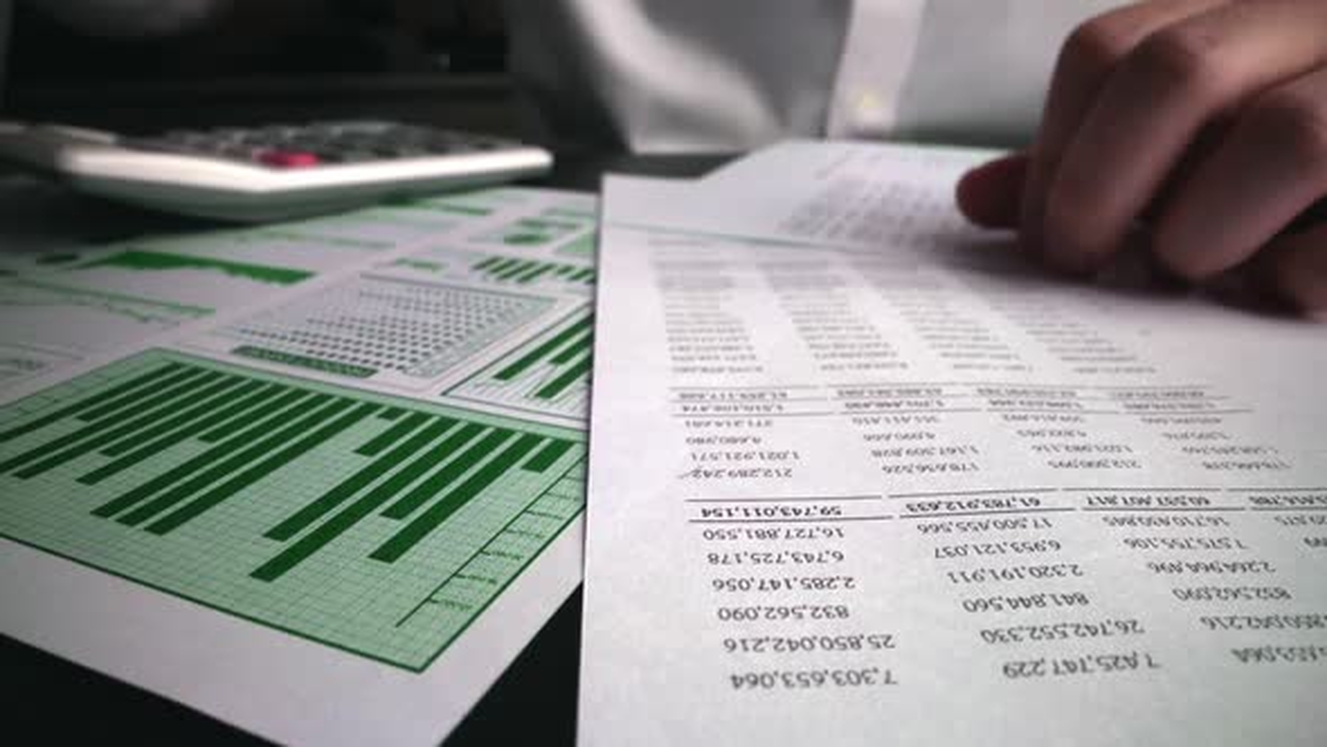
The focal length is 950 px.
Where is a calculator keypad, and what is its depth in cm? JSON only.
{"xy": [320, 145], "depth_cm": 29.1}
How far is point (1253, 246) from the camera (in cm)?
20.7
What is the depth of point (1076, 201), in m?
0.22
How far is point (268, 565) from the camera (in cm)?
12.1
